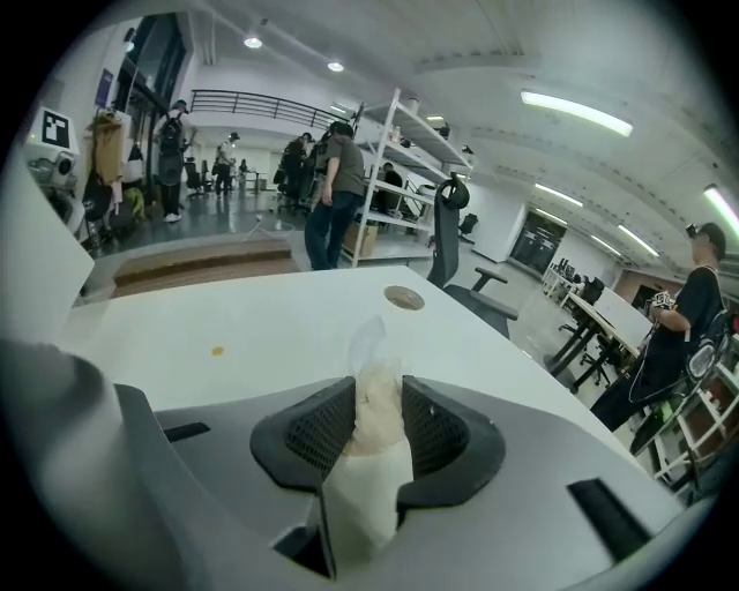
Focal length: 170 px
* **more distant: the surface at [410, 367] or the surface at [400, 146]:** the surface at [400, 146]
* **the surface at [371, 232] z-depth:** 188.5 centimeters
* **Euclidean distance the surface at [413, 306] to the surface at [513, 161]:** 540.8 centimeters
* **the surface at [263, 335] distance to camera:** 13.0 centimeters
* **the surface at [464, 293] camera range:** 110.0 centimeters
* **camera-to-surface at [413, 306] distance:** 22.5 centimeters
* **the surface at [513, 161] depth value:** 298.1 centimeters
